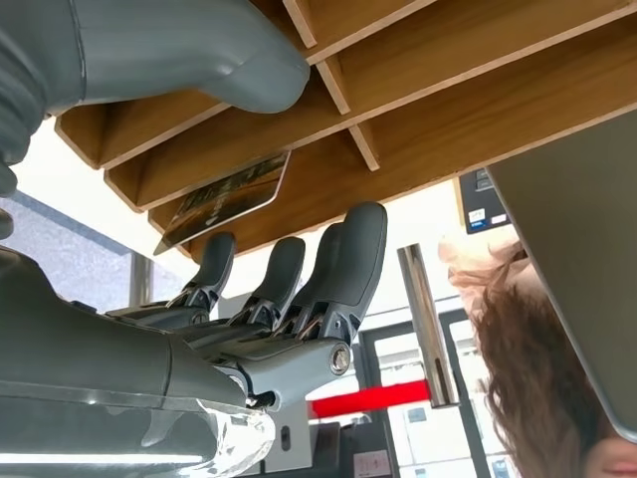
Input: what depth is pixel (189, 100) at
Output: around 16 centimeters
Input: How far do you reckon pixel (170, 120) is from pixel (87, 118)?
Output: around 4 centimeters
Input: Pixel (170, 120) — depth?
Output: around 16 centimeters
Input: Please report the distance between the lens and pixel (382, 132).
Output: around 18 centimeters
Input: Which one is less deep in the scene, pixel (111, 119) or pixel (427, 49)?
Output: pixel (427, 49)
